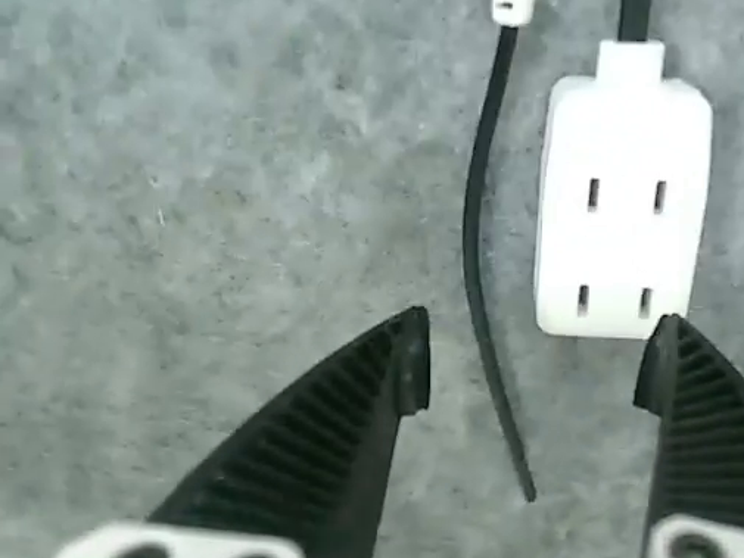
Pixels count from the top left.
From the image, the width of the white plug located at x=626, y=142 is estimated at 1.4 in.
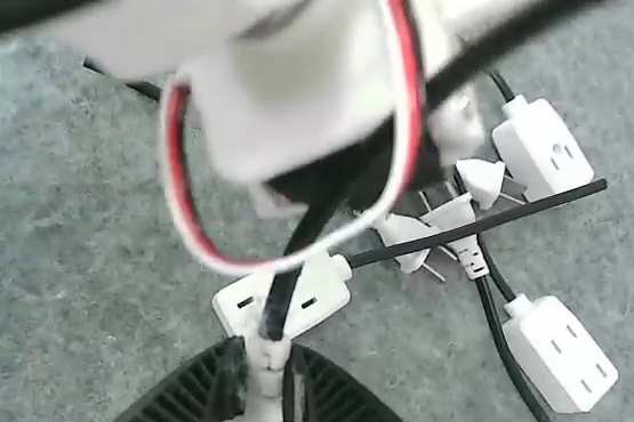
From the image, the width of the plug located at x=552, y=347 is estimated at 1.3 in.
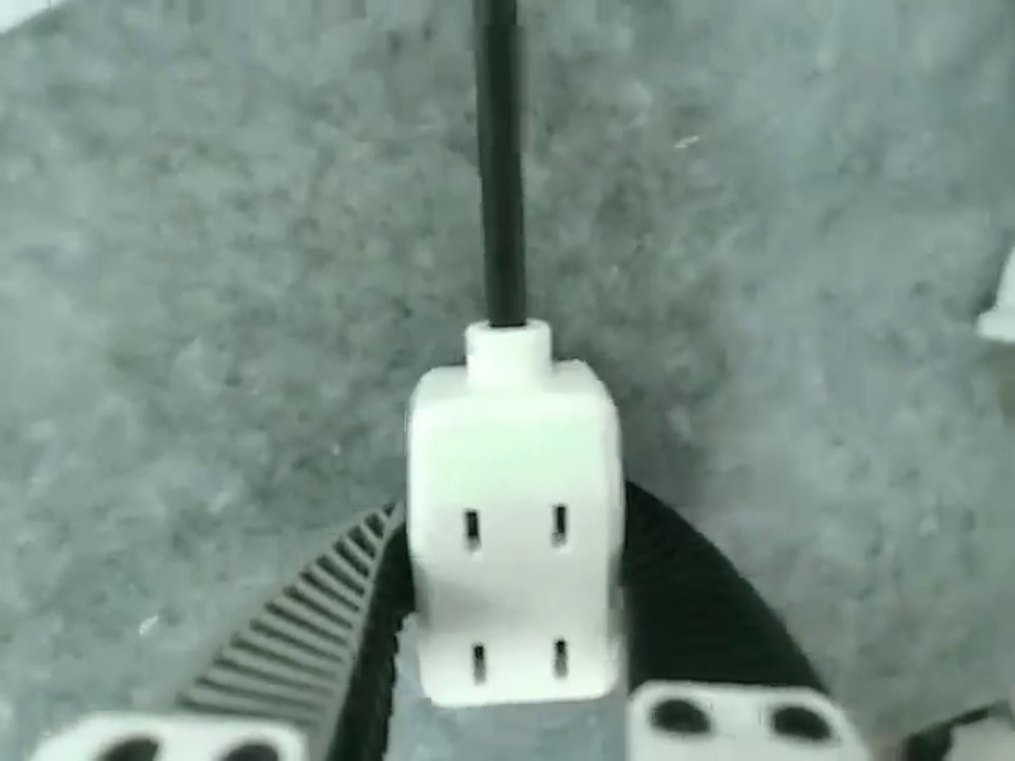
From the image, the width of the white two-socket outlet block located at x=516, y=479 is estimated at 1.2 in.
